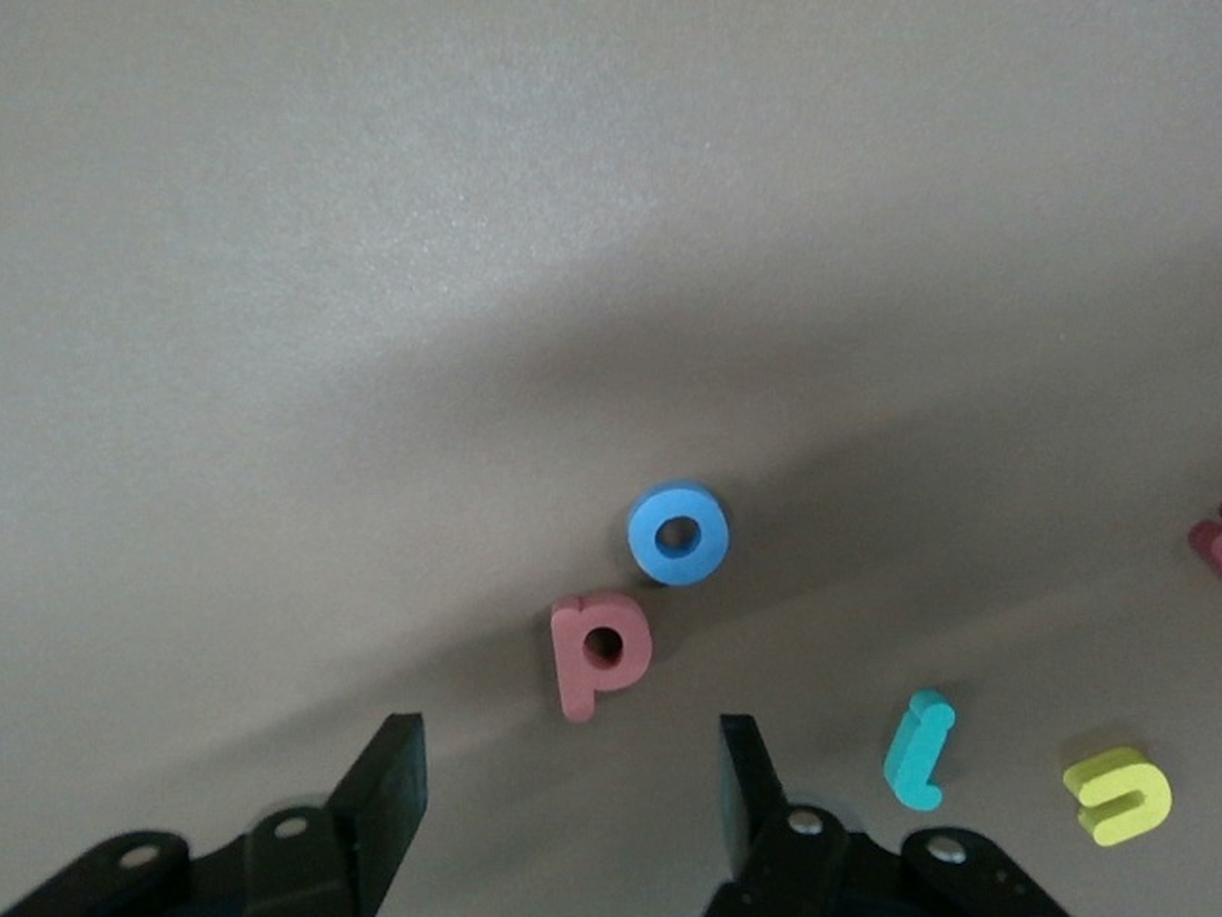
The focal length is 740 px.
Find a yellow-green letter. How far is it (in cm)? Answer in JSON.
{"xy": [1119, 793], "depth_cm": 20.3}
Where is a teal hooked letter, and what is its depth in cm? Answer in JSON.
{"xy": [919, 749], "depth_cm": 19.7}
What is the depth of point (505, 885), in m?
0.21
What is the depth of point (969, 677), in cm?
20.1
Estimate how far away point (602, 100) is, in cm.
16.4
